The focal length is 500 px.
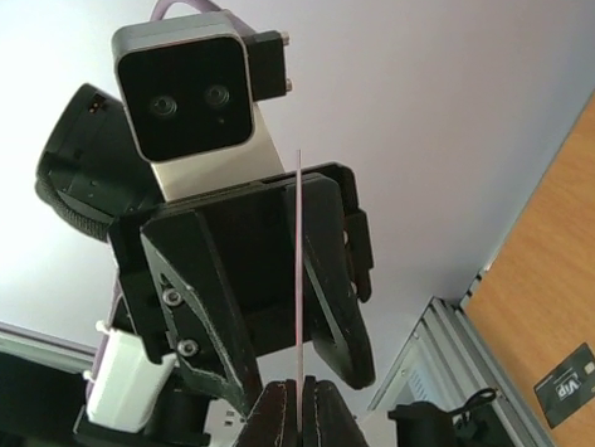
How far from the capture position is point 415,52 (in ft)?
2.156

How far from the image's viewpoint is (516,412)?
56.0 cm

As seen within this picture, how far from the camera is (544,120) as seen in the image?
70.6cm

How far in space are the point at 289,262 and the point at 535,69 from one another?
0.634 metres

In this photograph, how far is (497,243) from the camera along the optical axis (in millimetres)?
776

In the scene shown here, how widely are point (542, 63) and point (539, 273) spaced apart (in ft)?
0.951

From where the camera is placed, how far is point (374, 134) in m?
0.699

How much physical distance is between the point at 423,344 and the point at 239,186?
26.90 inches

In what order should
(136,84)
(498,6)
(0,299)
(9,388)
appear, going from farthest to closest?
(9,388) > (0,299) > (498,6) > (136,84)

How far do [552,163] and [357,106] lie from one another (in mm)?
270

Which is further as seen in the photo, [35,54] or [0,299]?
[0,299]

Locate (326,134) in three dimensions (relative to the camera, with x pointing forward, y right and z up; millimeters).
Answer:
(694, 41, 125)

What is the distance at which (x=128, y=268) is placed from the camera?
0.188 meters

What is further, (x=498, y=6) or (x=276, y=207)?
(x=498, y=6)

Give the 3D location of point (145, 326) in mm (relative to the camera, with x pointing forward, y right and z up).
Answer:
(197, -61, -41)

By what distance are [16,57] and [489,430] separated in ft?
2.383

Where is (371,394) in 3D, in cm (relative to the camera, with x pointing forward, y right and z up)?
(88.3, 13.3, -30.7)

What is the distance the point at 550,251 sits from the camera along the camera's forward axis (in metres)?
0.604

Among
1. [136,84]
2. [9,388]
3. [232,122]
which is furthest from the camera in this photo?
[9,388]

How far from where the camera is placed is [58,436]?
85.3 centimetres

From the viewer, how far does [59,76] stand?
61.0 centimetres

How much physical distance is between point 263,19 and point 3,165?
1.286 feet

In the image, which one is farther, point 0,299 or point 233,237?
point 0,299
